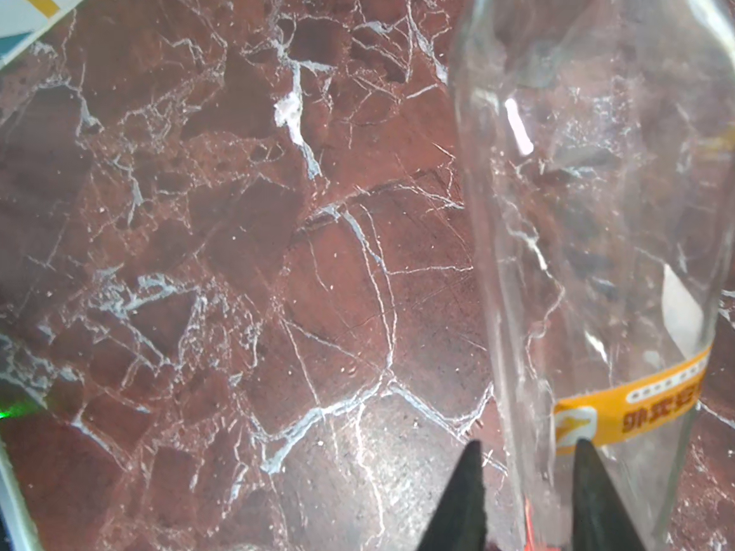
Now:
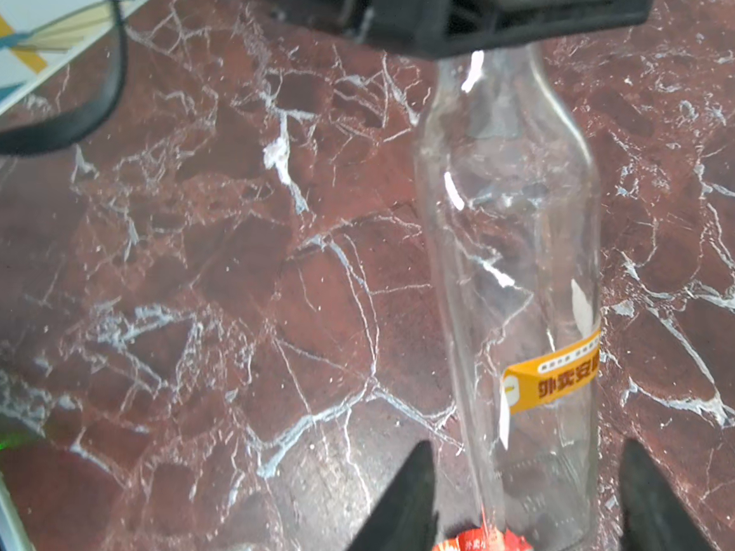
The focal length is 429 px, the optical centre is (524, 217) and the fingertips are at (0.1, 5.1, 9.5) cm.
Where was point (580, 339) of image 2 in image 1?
[684, 359]
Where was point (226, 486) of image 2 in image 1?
[229, 479]
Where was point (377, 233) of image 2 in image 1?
[398, 204]
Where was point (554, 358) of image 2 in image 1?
[650, 383]
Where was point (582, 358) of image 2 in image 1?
[686, 383]
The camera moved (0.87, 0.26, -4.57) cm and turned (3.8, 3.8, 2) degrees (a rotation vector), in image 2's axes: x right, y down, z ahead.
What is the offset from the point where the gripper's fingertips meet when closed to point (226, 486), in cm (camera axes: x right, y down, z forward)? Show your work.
Match in image 1: (229, 479)
Lens distortion: small
Corrected for the turn = (229, 479) rotated by (-3.8, -3.8, -2) degrees = (181, 547)
Disparity in y = 547 - 486 = 61 px
Pixels from centre = 547 - 217 = 330 px
Depth = (focal length * move down - pixels from centre * move ahead) / disparity = (429 * 0.26 - 330 * (-4.57)) / 61 = (111.54 - (-1508.1)) / 61 = 1619.64 / 61 = 26.6 cm
Right of the camera: about -18.5 cm
Down from the camera: about 15.6 cm
Offset = (right, down, depth) - fingertips = (-18.5, 15.6, 26.6) - (0.1, 5.1, 9.5) = (-18.6, 10.5, 17.1) cm
Between the fingers? no
